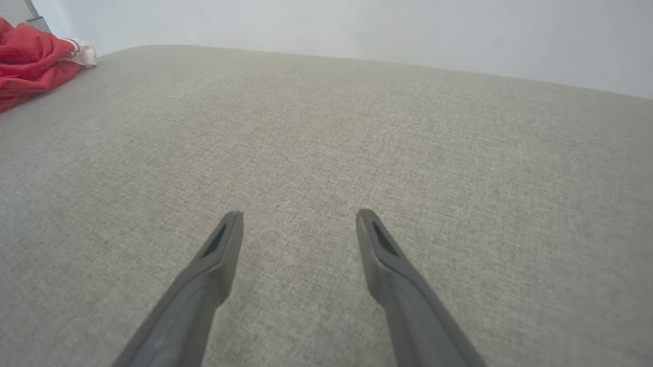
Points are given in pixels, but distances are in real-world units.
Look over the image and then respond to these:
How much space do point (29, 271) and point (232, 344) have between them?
11.5 cm

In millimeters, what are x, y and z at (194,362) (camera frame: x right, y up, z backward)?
(-31, -42, -63)

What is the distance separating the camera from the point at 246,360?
9.1 centimetres

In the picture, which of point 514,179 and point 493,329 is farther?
point 514,179

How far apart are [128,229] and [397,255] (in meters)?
0.128

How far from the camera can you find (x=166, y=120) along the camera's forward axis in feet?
0.676

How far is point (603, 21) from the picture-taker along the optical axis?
1.106 feet

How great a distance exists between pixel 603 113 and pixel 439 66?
286 millimetres

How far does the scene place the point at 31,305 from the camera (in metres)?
0.110

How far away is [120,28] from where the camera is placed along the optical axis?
27.80 inches

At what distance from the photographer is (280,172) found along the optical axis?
153 mm

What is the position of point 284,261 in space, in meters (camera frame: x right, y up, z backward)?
(-0.017, -0.032, -0.114)

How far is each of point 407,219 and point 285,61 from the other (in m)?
0.243

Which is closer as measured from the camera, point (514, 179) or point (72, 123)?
point (514, 179)

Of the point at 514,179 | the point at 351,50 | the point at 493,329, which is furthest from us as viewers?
the point at 351,50

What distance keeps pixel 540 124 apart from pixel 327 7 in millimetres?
404

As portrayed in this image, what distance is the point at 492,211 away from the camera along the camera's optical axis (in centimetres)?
12.6

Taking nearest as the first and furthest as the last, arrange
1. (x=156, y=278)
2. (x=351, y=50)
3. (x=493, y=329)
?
(x=493, y=329)
(x=156, y=278)
(x=351, y=50)

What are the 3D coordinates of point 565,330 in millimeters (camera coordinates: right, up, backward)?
(76, -47, -90)

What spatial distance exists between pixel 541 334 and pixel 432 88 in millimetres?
186

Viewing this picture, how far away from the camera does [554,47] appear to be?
1.230ft

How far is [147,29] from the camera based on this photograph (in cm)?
66.7

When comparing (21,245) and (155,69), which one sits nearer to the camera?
(21,245)
